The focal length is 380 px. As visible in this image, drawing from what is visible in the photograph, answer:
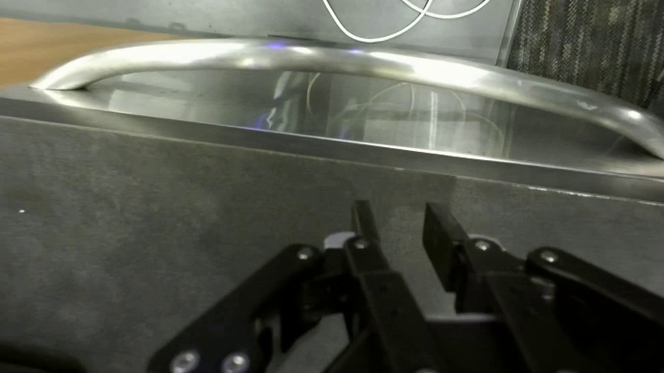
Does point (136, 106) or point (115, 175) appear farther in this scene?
point (136, 106)

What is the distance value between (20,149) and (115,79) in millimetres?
106

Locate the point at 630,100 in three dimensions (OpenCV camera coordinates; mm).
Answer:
(779, -228, 998)

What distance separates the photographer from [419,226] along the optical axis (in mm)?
248

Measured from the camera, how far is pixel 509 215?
0.780ft

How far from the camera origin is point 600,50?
3.140ft

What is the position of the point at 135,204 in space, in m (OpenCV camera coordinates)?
(-0.137, 0.012, 0.264)

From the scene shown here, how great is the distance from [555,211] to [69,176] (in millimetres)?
317

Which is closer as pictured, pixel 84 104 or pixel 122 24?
pixel 84 104

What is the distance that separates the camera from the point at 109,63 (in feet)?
1.000

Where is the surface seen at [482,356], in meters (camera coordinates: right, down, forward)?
(0.032, 0.037, 0.083)

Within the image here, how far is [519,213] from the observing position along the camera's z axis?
0.236 meters

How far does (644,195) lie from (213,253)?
0.924ft

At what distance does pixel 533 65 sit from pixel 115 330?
41.83 inches

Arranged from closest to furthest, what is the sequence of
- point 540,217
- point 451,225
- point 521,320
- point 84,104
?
point 521,320 → point 451,225 → point 540,217 → point 84,104

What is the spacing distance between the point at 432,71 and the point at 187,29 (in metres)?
0.936

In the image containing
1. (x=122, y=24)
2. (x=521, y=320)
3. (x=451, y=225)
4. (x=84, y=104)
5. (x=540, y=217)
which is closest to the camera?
(x=521, y=320)

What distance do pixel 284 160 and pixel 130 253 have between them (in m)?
0.144

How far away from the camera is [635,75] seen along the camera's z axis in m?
0.973

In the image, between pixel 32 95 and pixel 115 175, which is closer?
pixel 115 175

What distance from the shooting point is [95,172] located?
0.256 meters

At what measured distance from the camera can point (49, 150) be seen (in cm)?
25.2

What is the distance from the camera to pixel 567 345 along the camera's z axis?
0.075 meters
